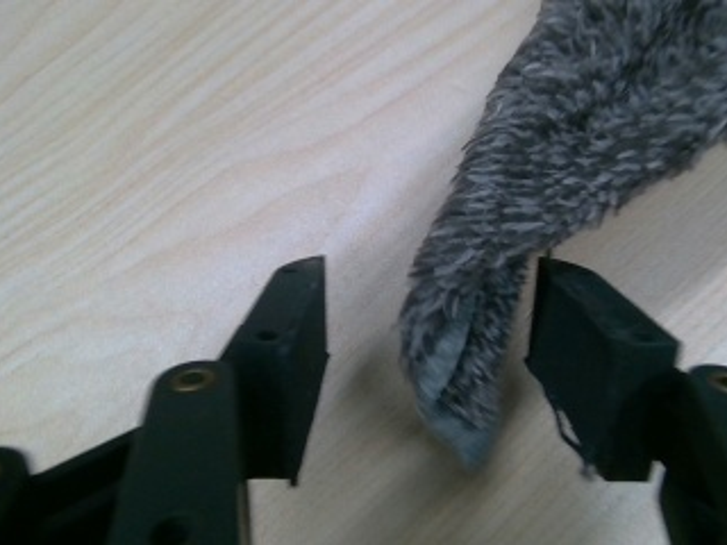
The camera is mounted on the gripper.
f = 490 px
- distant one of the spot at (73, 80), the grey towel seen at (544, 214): the spot at (73, 80)
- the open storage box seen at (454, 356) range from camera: no open storage box in this image
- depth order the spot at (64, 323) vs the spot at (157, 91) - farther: the spot at (157, 91)
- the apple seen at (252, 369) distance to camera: can't see any apple
